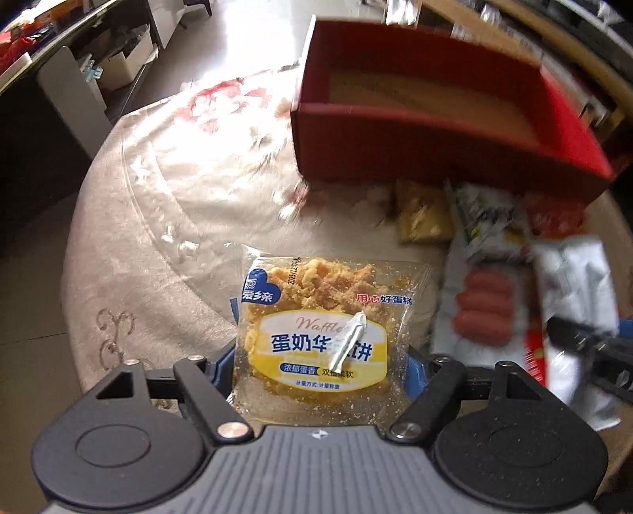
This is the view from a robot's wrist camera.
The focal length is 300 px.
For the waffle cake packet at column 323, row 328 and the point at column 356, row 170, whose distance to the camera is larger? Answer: point at column 356, row 170
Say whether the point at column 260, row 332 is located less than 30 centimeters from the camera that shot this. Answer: yep
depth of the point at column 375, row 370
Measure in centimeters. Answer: 11.4
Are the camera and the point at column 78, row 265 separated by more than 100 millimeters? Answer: yep
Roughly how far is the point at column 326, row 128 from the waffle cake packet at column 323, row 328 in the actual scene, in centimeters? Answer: 12.0
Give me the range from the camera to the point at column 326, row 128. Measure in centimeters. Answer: 16.4
